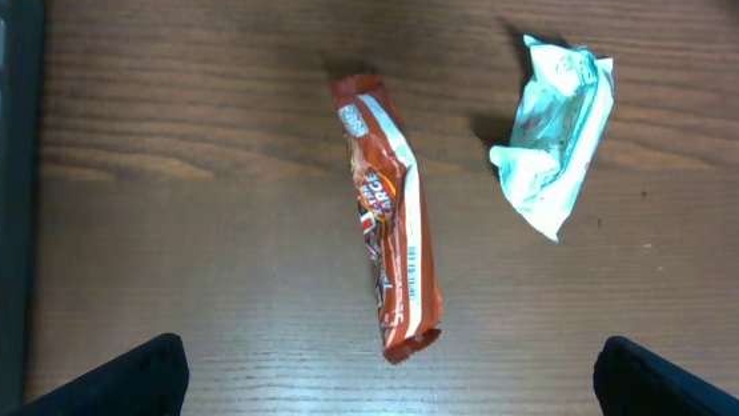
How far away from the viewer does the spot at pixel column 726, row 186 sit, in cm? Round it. I'd estimate 30 cm.
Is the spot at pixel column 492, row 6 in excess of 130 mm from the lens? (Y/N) Y.
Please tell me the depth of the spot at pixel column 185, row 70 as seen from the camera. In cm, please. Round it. 28 cm from the camera.
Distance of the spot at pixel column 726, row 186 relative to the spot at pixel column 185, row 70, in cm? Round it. approx 38 cm
